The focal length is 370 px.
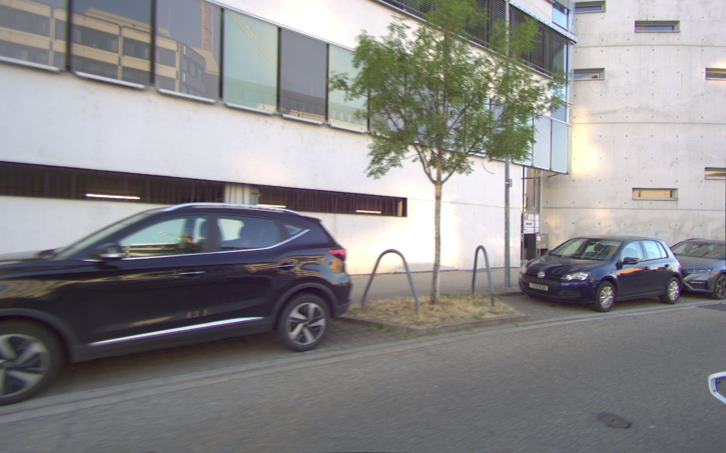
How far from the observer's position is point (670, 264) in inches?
340

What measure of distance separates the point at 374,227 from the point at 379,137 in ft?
17.7

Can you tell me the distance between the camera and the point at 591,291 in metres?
7.31

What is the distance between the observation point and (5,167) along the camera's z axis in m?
7.63

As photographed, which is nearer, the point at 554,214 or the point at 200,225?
the point at 200,225

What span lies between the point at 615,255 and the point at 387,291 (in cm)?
470

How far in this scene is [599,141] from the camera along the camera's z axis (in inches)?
714

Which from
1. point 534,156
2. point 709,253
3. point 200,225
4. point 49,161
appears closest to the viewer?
point 200,225

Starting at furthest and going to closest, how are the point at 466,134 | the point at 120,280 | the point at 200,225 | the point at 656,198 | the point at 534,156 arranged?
1. the point at 656,198
2. the point at 534,156
3. the point at 466,134
4. the point at 200,225
5. the point at 120,280

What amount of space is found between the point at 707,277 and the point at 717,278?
578 millimetres

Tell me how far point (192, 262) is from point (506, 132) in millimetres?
4425

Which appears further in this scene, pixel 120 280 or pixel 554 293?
pixel 554 293

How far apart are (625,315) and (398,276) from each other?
5.04 metres

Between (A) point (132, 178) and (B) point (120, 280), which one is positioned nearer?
(B) point (120, 280)

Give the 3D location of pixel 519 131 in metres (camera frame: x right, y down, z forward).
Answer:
(2.37, -1.44, 5.74)

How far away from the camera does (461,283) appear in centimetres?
925

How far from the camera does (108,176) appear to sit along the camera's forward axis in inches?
347

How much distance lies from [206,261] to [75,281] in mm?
1032

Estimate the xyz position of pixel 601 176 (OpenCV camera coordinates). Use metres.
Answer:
(11.49, -2.47, 18.12)

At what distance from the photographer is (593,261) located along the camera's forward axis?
743 cm

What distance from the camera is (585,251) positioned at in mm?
9298

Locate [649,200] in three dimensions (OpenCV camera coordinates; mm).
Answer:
(13678, -1350, 17952)

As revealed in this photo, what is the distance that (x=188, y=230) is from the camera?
16.3ft
